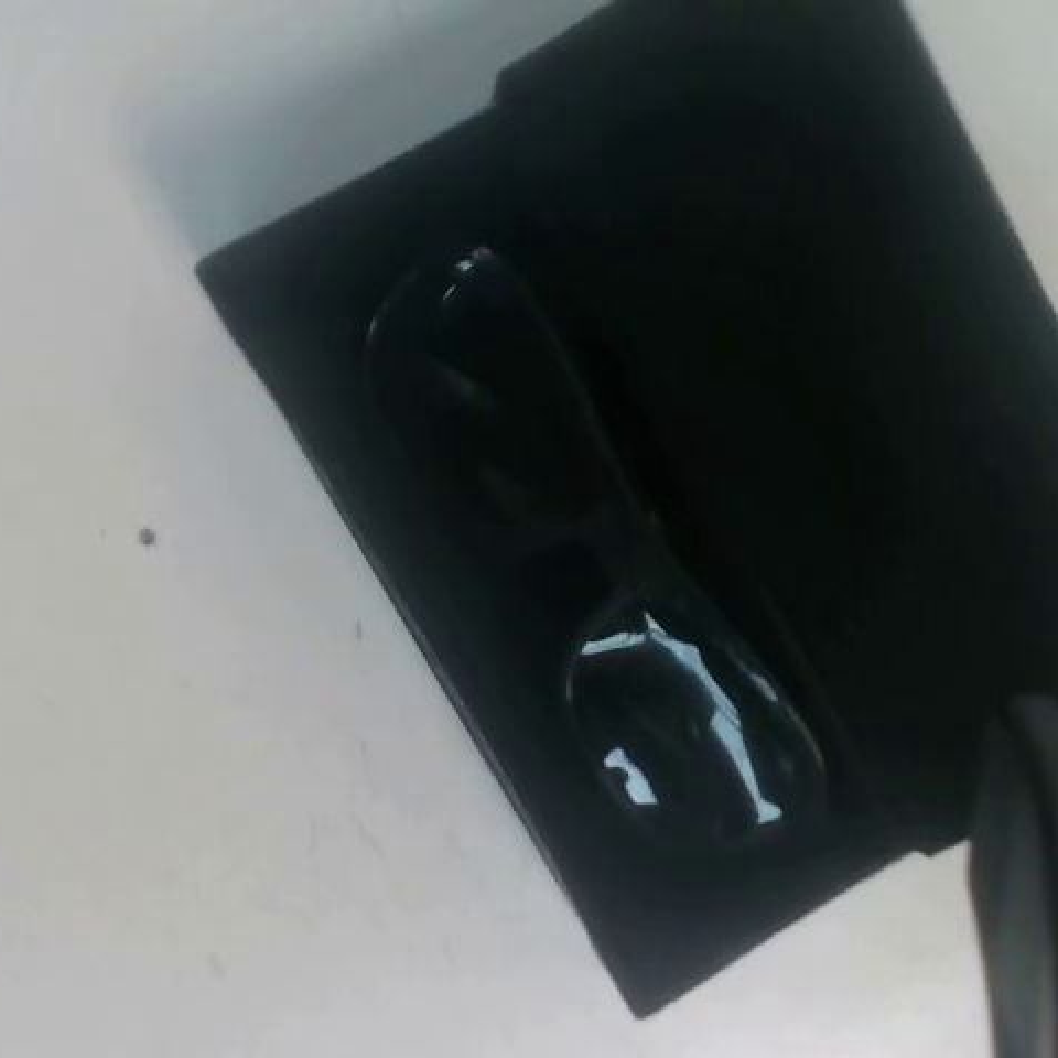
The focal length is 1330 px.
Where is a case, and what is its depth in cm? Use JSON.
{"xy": [847, 375], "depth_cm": 24.9}
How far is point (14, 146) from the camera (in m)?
0.275
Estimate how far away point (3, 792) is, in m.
0.279
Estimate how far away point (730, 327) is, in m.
0.251
